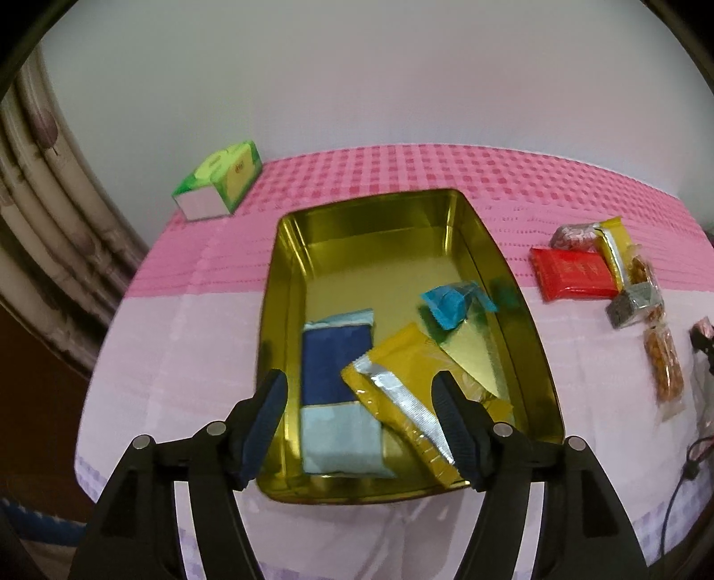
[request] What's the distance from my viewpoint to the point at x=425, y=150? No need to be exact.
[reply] 373mm.
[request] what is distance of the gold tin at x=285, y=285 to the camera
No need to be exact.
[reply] 225mm.
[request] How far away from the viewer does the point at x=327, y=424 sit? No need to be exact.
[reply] 160mm.
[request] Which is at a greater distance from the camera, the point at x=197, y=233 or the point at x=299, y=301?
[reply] The point at x=197, y=233.
